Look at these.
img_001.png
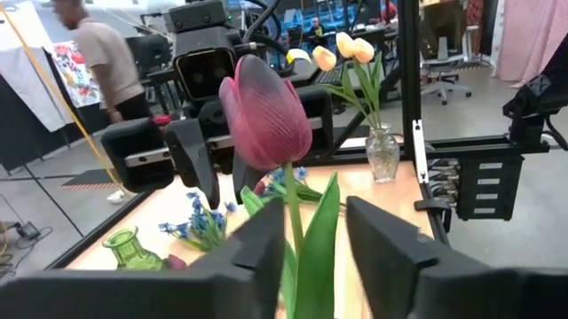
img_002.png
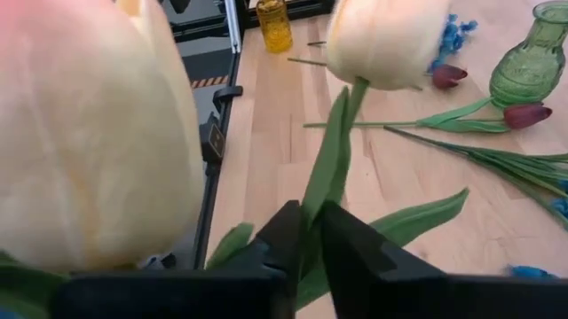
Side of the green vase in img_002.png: right.
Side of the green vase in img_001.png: left.
